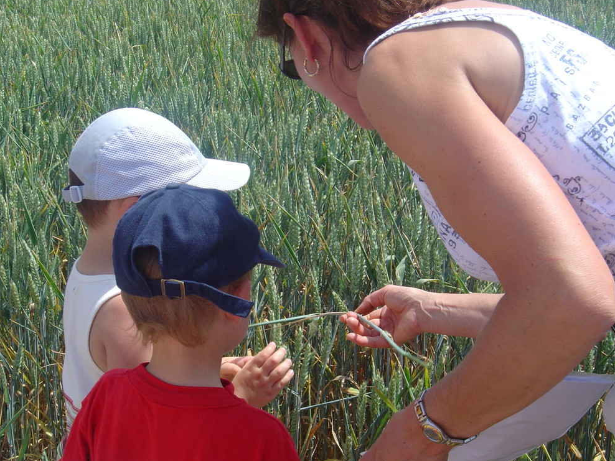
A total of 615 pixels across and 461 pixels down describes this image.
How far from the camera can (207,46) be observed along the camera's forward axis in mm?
3587

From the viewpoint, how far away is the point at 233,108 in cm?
245

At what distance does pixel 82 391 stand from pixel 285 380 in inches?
14.4

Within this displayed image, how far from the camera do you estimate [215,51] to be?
3476 mm

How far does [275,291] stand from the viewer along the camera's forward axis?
46.2 inches

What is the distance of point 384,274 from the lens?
131 cm

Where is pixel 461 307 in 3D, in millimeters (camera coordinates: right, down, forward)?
(253, 127, 1126)

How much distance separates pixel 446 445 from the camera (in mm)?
839

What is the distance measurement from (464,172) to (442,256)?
2.66 feet

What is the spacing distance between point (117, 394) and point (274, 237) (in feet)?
2.22

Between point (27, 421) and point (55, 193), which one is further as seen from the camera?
point (55, 193)

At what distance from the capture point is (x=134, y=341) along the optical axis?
3.51 feet

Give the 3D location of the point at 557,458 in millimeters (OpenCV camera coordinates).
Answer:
(469, 427, 1287)

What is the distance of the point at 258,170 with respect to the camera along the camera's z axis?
1.99 meters

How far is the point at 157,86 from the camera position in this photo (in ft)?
8.96

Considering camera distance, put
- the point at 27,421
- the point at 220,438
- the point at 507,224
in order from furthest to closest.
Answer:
the point at 27,421 > the point at 220,438 > the point at 507,224

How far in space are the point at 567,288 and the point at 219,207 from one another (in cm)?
47

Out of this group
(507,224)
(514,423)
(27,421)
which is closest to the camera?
(507,224)

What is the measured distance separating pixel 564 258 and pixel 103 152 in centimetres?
81

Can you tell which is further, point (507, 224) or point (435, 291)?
point (435, 291)

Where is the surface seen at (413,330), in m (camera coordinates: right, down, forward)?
(0.18, 0.17, 1.18)

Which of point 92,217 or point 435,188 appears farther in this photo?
point 92,217

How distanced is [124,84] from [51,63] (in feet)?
2.03
